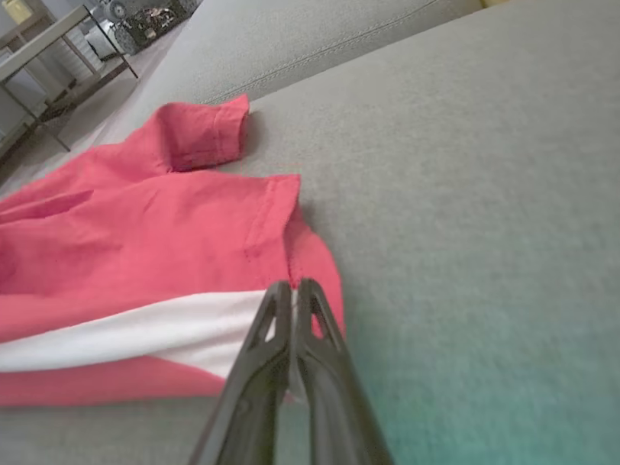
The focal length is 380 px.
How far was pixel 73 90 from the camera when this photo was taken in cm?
297.9

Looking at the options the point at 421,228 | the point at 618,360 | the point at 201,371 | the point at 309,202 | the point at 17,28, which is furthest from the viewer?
the point at 17,28

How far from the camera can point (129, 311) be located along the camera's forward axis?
0.490 feet

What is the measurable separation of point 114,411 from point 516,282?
0.592 feet

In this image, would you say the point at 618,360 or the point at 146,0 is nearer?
the point at 618,360

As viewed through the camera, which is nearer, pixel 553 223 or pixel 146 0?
pixel 553 223

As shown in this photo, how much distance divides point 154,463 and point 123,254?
104 millimetres

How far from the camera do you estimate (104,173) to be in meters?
0.250

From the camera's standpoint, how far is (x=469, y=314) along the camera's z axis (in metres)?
0.132

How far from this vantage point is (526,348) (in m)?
0.118

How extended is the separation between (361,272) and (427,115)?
10.7cm

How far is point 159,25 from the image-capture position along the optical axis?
9.631 feet

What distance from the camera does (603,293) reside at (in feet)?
0.395

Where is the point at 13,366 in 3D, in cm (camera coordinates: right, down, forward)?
(-14.1, 6.4, 16.4)

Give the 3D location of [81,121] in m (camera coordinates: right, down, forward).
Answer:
(-1.376, -0.672, 2.233)

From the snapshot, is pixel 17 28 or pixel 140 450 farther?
pixel 17 28

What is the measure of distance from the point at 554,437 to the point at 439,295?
0.055 m

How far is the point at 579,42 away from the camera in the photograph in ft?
0.693

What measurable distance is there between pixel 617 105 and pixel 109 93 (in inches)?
107.77

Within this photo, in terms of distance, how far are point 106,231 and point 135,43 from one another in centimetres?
331.4

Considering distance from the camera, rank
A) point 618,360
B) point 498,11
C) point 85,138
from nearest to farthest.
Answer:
1. point 618,360
2. point 498,11
3. point 85,138

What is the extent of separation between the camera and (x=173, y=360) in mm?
144

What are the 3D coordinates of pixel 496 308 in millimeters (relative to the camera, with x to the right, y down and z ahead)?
(64, 26, 130)
